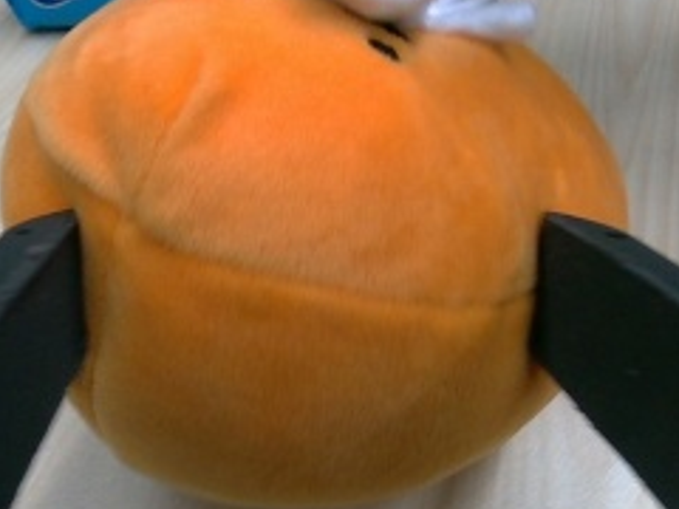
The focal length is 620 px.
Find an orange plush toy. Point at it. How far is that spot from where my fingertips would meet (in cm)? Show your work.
Where the fingertips would meet: at (307, 247), depth ≈ 11.4 cm
Orange plush toy: at (309, 159), depth ≈ 7.3 cm
Forward = object depth - fingertip depth = 7.3 - 11.4 = -4.1 cm
Right of the fingertips ≈ -0.3 cm
Down from the fingertips ≈ -1.3 cm
Distance = √(forward² + right² + down²) = √((-4.1)² + (-0.3)² + (-1.3)²) = 4.3 cm
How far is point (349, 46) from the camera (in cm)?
9.2
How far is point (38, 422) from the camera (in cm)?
7.1
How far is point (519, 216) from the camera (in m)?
0.09
